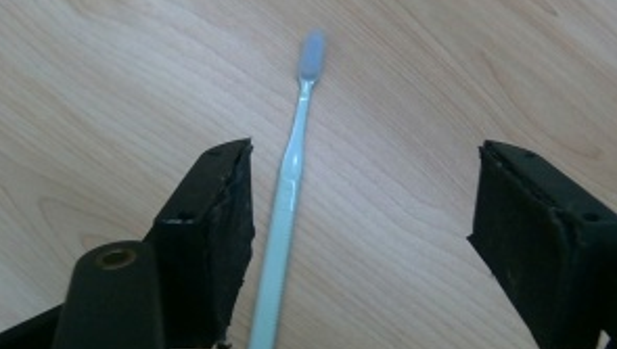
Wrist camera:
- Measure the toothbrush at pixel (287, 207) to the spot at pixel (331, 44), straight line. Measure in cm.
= 9.8
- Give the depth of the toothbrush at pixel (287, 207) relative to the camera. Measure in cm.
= 24.7
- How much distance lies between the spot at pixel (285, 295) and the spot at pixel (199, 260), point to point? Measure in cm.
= 18.1
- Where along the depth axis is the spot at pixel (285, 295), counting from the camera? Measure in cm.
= 24.6
